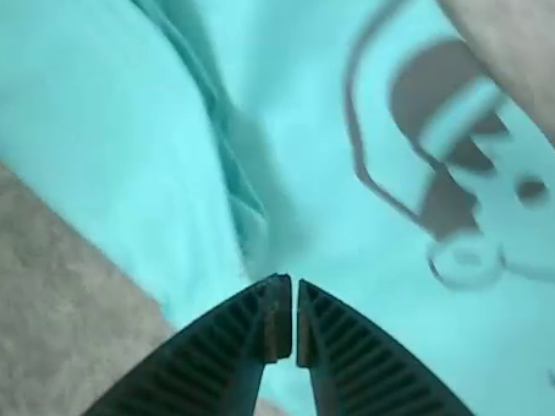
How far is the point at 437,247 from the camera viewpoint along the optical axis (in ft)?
0.66

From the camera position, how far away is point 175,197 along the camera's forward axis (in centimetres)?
20.2

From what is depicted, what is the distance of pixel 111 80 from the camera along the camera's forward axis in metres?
0.19

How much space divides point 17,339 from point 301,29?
0.545ft

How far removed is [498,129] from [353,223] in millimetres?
60

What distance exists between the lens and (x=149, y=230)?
20.9cm

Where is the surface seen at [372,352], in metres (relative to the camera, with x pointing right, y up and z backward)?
(0.018, -0.028, -0.105)

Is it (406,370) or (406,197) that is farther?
(406,197)

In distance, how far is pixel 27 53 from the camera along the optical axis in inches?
7.33

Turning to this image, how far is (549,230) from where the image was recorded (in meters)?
0.20

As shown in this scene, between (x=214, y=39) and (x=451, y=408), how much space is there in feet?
0.44

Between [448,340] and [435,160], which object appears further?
[448,340]

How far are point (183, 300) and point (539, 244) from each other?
13.7 centimetres

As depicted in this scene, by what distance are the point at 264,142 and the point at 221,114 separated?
0.67 inches

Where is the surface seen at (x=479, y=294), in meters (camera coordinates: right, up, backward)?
(0.078, -0.034, -0.208)

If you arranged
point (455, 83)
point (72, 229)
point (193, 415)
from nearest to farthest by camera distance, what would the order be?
point (193, 415) → point (455, 83) → point (72, 229)

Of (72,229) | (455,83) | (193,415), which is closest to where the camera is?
(193,415)

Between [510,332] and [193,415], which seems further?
[510,332]

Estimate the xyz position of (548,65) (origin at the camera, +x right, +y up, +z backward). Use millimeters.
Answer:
(89, 47, -173)

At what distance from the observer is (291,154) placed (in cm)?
19.2

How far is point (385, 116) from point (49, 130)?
114 millimetres

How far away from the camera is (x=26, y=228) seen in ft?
0.70

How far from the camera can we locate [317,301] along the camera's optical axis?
0.12 metres
